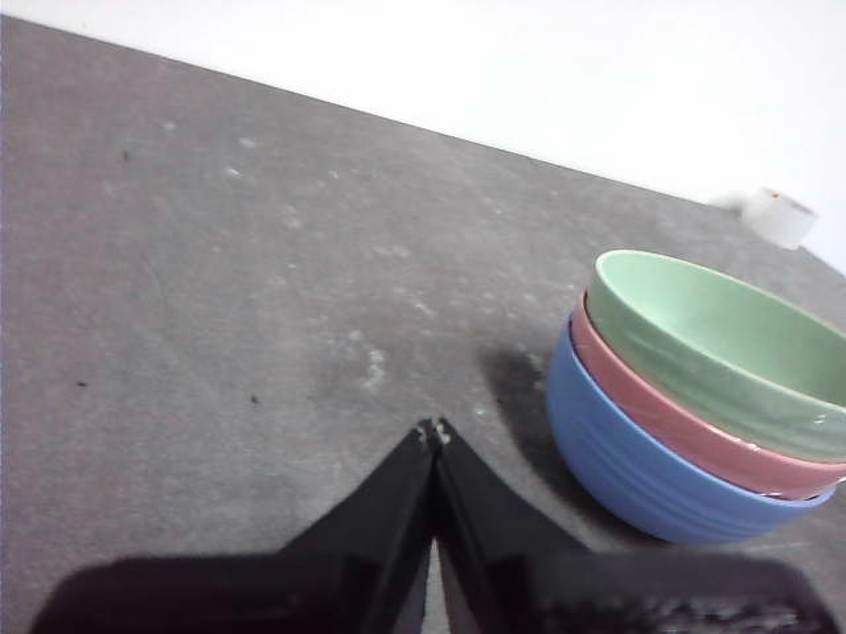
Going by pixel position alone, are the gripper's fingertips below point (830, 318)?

Yes.

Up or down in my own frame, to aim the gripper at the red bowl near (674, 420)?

Down.

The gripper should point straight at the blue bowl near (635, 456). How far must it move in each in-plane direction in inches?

Right 3.5 in and down 3.1 in.

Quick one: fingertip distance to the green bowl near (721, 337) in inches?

11.2 in.

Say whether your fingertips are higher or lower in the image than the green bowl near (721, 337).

Lower.

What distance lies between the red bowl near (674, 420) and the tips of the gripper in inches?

6.1 in.

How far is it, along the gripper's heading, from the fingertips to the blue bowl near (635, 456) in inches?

4.4 in.

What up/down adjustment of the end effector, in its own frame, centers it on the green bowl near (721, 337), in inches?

Down 2.6 in.

